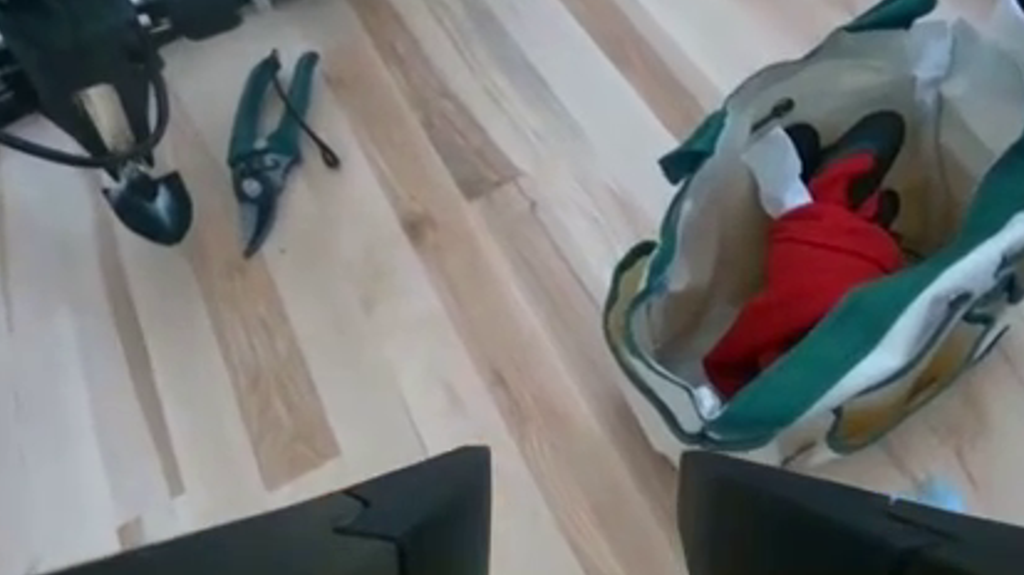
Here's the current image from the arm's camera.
Question: The blade @ (145, 199) — how wide is it in reality in cm? Digits only.
Answer: 4.2

Question: If I'm looking through this camera, how far away is the blade @ (145, 199) in cm? Digits only.
Answer: 46.8

